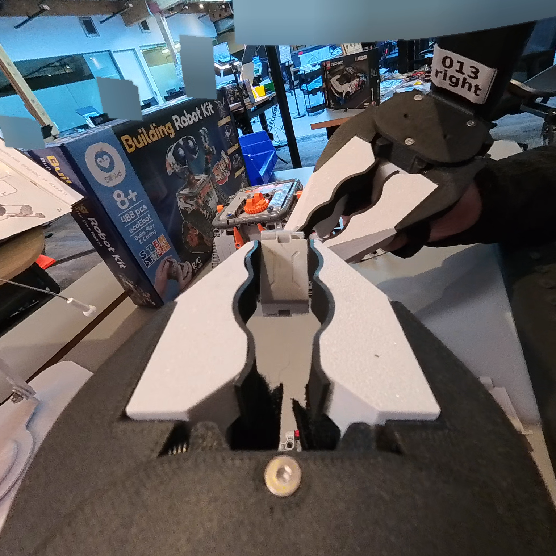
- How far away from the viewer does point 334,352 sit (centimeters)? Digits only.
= 7.6
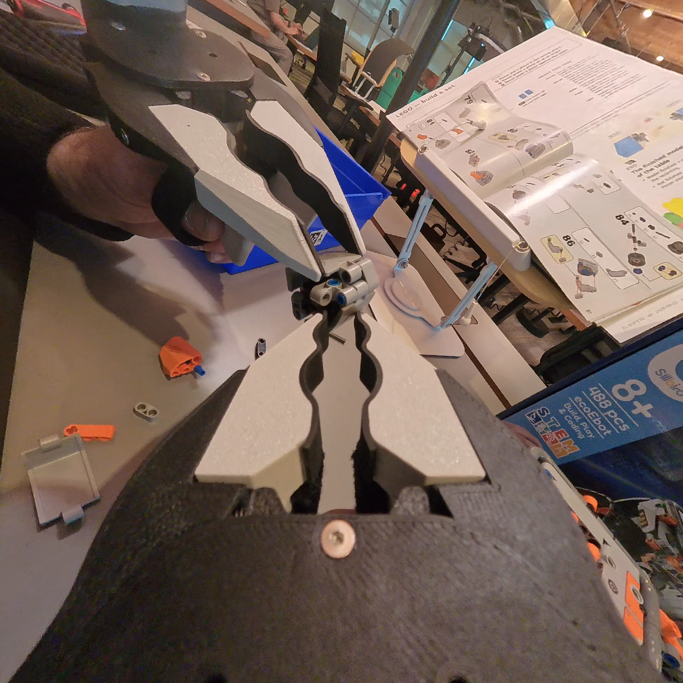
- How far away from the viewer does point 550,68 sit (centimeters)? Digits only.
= 39.3
